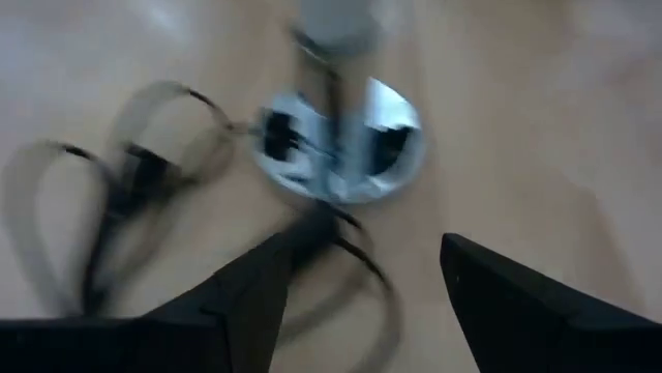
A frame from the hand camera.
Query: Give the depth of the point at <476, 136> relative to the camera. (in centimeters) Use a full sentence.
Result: The point at <476, 136> is at a depth of 20.8 centimeters.
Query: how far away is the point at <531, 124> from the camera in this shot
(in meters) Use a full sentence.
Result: Along the camera's viewing axis, the point at <531, 124> is 0.212 meters out.
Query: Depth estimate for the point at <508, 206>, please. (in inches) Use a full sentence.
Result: The range from the camera to the point at <508, 206> is 7.0 inches.
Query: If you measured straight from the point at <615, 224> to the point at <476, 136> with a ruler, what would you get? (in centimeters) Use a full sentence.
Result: From the point at <615, 224> to the point at <476, 136> it is 8.5 centimeters.
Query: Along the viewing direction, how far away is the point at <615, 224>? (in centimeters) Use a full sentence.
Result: The camera is separated from the point at <615, 224> by 17.0 centimeters.
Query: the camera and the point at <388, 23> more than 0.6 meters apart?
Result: no
